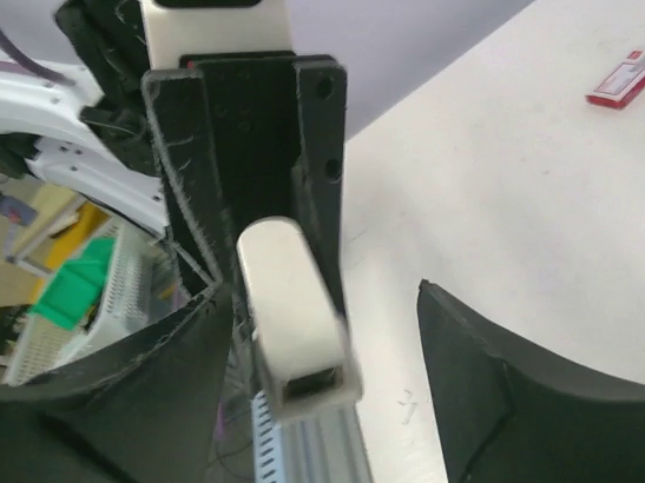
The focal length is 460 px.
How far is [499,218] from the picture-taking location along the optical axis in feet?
1.505

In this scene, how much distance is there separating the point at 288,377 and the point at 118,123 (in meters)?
0.248

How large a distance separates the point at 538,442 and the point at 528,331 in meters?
0.346

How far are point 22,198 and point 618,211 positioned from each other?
101.87 inches

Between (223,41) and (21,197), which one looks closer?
(223,41)

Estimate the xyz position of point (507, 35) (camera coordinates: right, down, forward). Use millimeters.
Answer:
(256, -284, 621)

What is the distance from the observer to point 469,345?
0.095m

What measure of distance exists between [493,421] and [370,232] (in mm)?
489

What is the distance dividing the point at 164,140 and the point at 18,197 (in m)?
2.558

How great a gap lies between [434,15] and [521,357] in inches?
29.17

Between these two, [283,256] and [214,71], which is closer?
[283,256]

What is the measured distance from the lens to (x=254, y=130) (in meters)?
0.187

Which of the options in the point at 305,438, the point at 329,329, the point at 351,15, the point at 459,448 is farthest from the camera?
the point at 351,15

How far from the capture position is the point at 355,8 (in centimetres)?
68.5

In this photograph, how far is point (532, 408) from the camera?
0.216ft

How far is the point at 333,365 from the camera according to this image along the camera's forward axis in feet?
0.401

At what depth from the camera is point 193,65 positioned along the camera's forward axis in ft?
0.567

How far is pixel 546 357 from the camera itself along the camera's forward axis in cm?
8.6

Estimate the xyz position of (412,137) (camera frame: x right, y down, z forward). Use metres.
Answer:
(0.123, -0.143, 0.626)

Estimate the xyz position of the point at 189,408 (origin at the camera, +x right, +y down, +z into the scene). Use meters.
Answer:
(-0.029, 0.036, 0.101)

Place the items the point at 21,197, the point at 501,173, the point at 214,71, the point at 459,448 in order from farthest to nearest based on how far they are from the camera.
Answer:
1. the point at 21,197
2. the point at 501,173
3. the point at 214,71
4. the point at 459,448

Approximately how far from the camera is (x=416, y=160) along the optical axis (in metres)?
0.592
